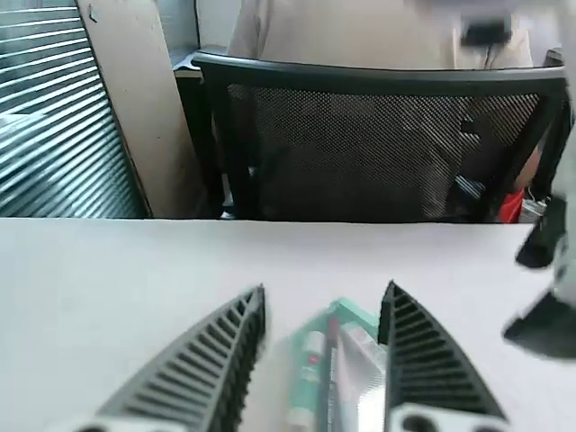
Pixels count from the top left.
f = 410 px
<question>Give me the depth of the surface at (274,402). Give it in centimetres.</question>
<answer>Roughly 27.7 cm</answer>
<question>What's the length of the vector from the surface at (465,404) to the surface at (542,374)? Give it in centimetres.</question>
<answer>Roughly 29.2 cm</answer>
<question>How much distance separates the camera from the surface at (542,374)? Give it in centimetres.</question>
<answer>Roughly 30.4 cm</answer>
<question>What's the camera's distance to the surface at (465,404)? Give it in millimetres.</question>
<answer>Roughly 76 mm</answer>
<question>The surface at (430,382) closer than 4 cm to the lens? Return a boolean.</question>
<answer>False</answer>
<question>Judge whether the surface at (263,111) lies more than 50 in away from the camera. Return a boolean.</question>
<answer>False</answer>
